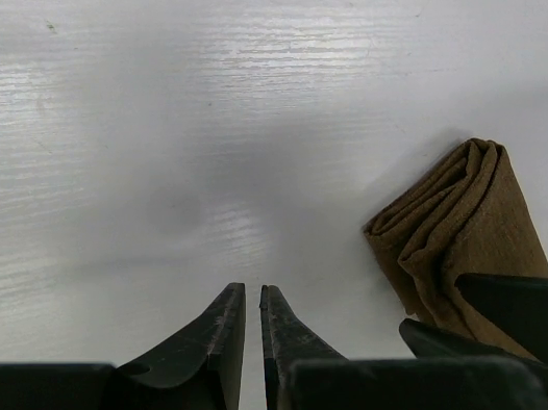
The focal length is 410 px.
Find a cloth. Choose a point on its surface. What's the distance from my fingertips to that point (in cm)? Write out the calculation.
Where the fingertips would meet: at (252, 291), depth ≈ 14.9 cm
Cloth: at (464, 221), depth ≈ 20.5 cm
Ahead = object depth − fingertip depth = 20.5 − 14.9 = 5.6 cm
Right of the fingertips ≈ 10.5 cm
Down from the fingertips ≈ -2.9 cm
Straight-line distance = √(ahead² + right² + down²) = √(5.6² + 10.5² + (-2.9)²) = 12.2 cm
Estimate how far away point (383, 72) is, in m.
0.191
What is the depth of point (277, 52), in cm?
17.2
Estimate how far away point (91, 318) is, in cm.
18.3
